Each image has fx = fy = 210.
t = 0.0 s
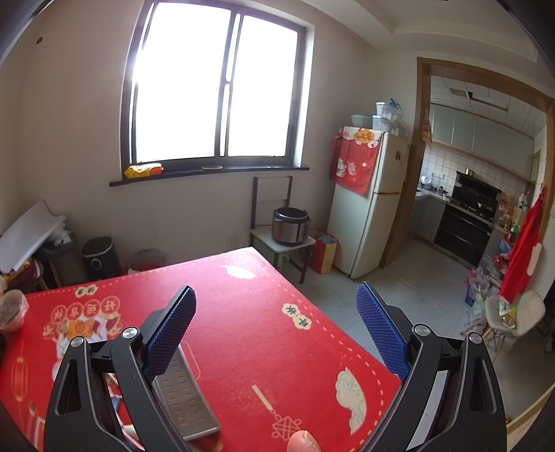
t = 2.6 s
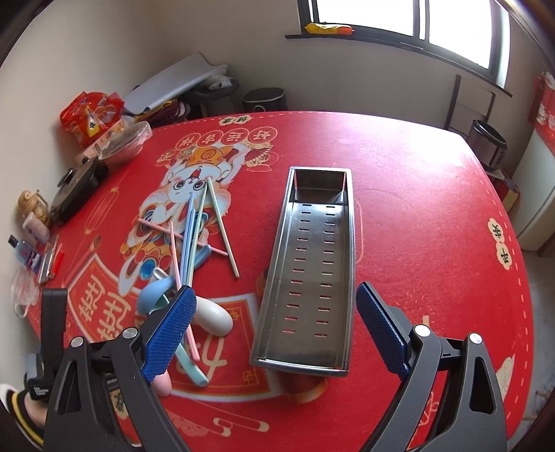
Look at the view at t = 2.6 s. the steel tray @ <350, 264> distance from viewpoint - 0.23m.
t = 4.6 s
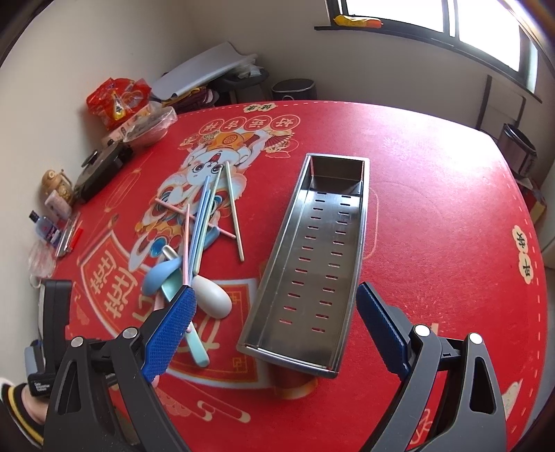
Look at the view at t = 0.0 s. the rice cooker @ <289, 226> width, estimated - 0.27m.
